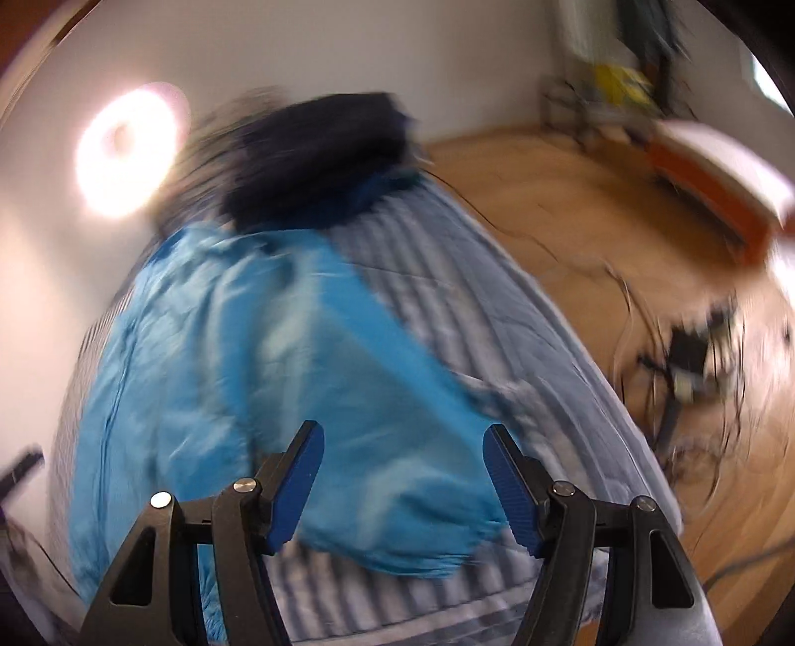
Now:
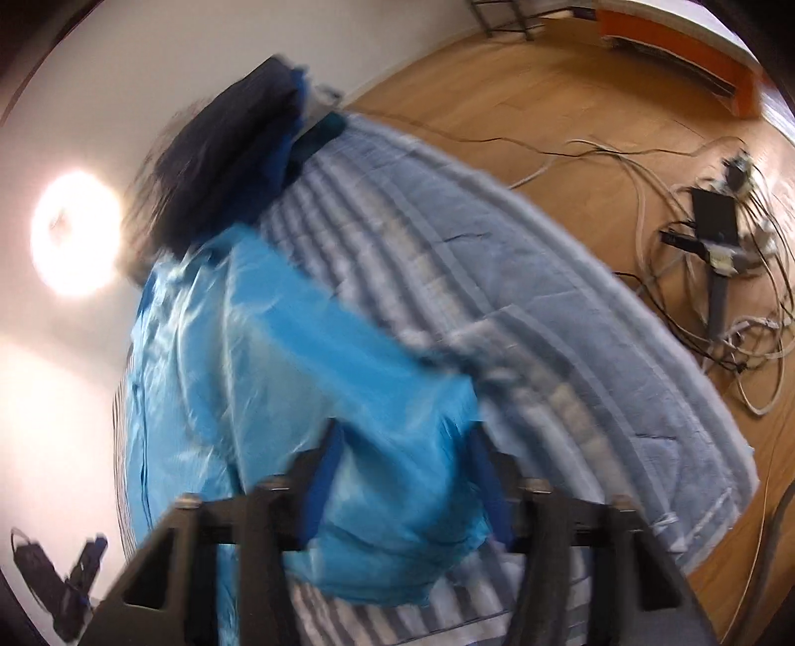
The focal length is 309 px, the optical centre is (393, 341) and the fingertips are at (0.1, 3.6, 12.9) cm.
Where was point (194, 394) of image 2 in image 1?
[230, 365]
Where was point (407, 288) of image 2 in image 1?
[466, 344]
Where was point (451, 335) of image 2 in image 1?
[498, 385]
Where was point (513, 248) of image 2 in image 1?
[545, 341]
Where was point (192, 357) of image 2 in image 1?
[233, 329]
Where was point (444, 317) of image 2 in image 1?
[492, 372]
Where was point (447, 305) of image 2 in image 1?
[494, 366]
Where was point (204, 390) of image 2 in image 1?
[239, 364]
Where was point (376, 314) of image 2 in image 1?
[438, 355]
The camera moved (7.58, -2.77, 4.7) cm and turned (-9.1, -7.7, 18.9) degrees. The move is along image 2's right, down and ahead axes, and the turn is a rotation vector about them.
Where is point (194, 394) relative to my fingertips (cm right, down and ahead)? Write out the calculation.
Match in image 1: (230, 365)
Lens distortion: too large to triangulate
Depth by eye ≈ 24.1 cm
Right of the camera ≈ -18.5 cm
Down from the camera ≈ 4.9 cm
Offset = (right, down, depth) - fingertips = (-18.5, 4.9, 24.1) - (0.1, 3.6, 12.9) = (-18.6, 1.3, 11.2) cm
Is that point where the fingertips would close? no
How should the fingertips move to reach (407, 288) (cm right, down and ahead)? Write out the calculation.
Match in image 1: (466, 344)
Lens distortion: small
Without the rotation = (466, 344) rotated by (9.1, 7.7, -18.9) degrees = (501, 262)
Disparity in x = 501 - 407 = 94 px
Pixels from centre = 501 - 393 = 108 px
Depth = (focal length · move right - pixels from centre · move ahead) / disparity = (309 · 7.58 - 108 · 4.7) / 94 = (2342.22 - 507.6) / 94 = 1834.62 / 94 = 19.5 cm
Right of the camera = (x - centre x) · depth / focal length = (407 - 393) · 19.5 / 309 = 0.9 cm
Down from the camera = (y - centre y) · depth / focal length = (288 - 341) · 19.5 / 309 = -3.3 cm
Offset = (right, down, depth) - fingertips = (0.9, -3.3, 19.5) - (0.1, 3.6, 12.9) = (0.8, -6.9, 6.6) cm
Is that point where the fingertips would close? no
